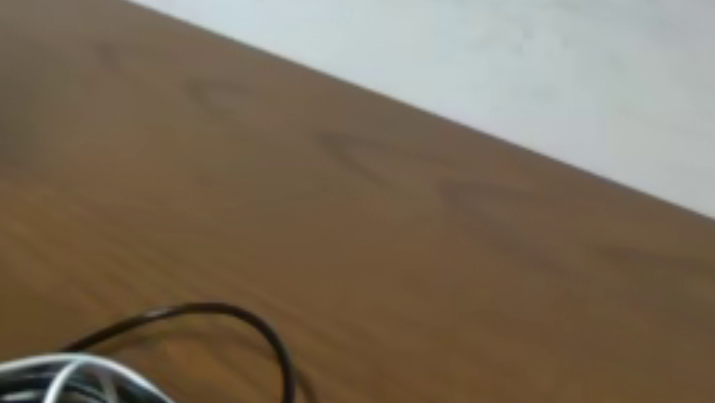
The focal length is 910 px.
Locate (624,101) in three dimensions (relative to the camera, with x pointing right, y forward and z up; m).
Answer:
(0.180, 0.599, 0.067)

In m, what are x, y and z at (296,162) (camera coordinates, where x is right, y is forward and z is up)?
(-0.036, 0.567, 0.023)

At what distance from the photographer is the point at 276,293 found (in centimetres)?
43.9

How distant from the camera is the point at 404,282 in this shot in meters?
0.464

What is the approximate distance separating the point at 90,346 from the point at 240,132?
0.236 metres

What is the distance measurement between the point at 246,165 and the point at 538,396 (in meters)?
0.239

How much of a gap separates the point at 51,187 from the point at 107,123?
0.090 metres

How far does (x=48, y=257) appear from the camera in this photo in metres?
0.436

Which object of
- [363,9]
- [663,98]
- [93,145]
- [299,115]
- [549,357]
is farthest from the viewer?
[363,9]

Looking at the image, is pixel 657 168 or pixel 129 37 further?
pixel 129 37

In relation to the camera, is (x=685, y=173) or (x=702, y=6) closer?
(x=702, y=6)

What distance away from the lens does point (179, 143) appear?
56.4 cm

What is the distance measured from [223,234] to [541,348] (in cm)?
17.4

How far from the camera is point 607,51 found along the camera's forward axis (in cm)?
59.4

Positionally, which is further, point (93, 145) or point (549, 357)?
point (93, 145)

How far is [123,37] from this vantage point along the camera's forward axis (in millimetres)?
709

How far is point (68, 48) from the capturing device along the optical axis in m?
0.673

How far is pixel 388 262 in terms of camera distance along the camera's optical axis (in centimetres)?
47.9

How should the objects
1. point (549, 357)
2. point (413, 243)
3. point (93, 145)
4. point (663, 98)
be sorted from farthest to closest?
1. point (663, 98)
2. point (93, 145)
3. point (413, 243)
4. point (549, 357)

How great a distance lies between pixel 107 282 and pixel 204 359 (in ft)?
0.231

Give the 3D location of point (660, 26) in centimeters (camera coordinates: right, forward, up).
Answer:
(19.5, 57.2, 11.2)

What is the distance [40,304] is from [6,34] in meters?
0.337

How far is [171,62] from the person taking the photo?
0.679 meters
